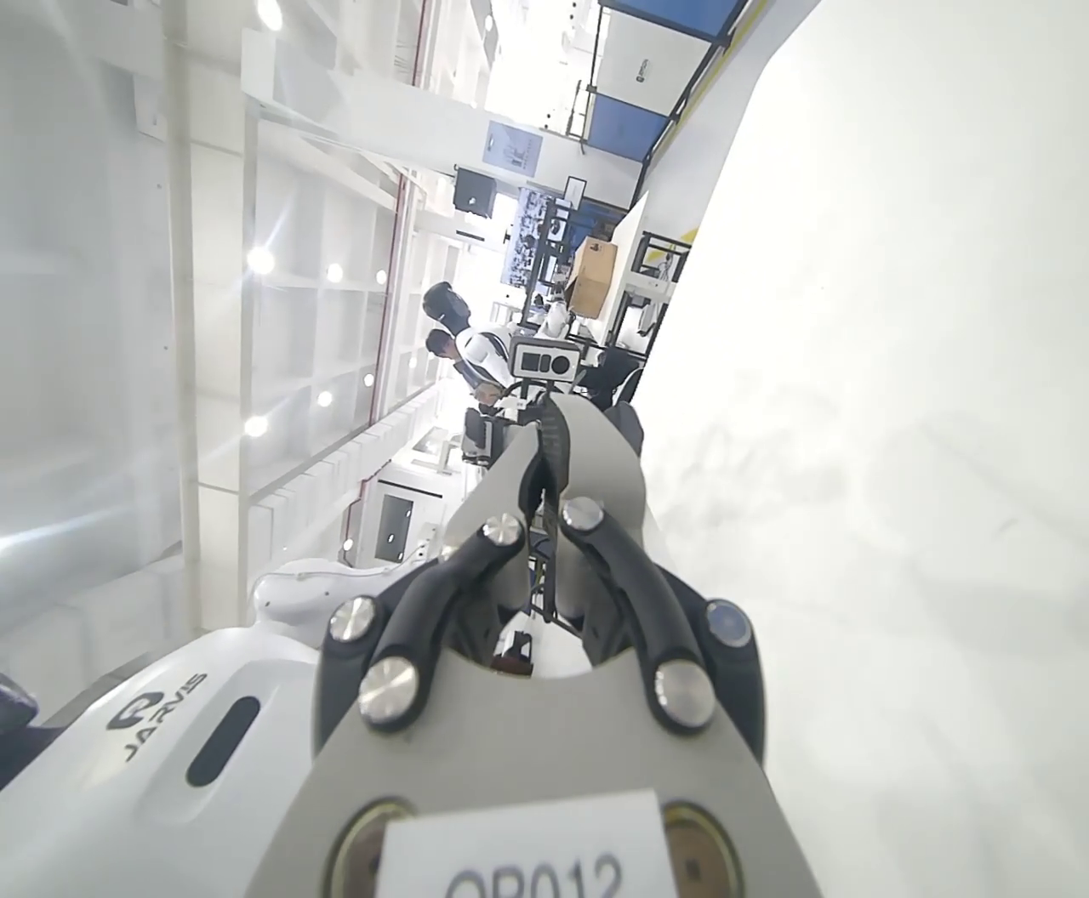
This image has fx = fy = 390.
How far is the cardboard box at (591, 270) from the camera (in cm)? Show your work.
True span ≈ 31.4 cm
Edges: (579, 314), (601, 240)
Span in pixels = √((601 − 579)² + (314 − 240)²) = 77 px
Distance = focal length × true span ÷ span in pixels = 390 × 31.4 ÷ 77 = 159.0 cm
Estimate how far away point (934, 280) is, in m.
0.200
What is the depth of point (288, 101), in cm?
275.4
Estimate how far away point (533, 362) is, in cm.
34.5
